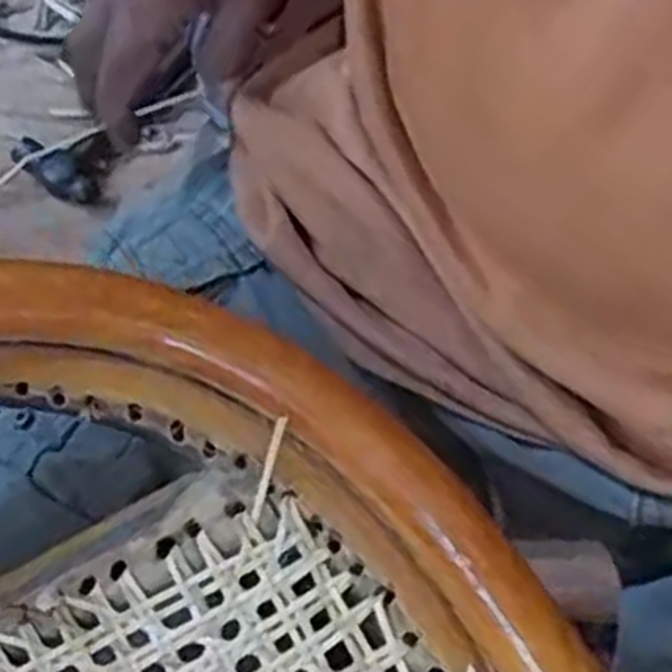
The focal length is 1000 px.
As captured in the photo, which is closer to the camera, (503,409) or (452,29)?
(452,29)

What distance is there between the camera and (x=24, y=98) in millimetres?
564

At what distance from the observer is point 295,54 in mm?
409

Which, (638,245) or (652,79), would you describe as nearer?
(652,79)

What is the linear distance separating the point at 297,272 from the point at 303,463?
0.095 m

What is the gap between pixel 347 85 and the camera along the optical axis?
38.4 cm

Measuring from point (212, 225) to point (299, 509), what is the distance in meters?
0.143

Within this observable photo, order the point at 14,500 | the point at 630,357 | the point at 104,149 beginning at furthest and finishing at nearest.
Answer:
the point at 104,149
the point at 14,500
the point at 630,357

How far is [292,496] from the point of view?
306 millimetres

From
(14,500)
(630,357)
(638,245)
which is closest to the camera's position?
(638,245)

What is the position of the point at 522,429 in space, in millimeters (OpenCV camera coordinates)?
(66, 34, 369)

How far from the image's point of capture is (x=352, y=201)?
374mm

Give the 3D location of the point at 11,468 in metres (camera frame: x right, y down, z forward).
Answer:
(-0.121, 0.049, 0.361)

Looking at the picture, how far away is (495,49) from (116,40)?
155mm

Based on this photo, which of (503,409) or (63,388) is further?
(503,409)

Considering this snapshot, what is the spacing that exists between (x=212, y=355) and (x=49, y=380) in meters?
0.053

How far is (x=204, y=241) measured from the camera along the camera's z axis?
396mm

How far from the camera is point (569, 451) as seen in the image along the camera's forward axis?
1.196 ft

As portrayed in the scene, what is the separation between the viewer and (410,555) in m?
0.300

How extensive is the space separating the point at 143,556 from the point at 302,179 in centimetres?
15.3

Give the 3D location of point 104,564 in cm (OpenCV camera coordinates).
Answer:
(-7.4, 7.3, 31.0)

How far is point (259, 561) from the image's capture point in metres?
0.304

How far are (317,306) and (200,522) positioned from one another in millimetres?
108
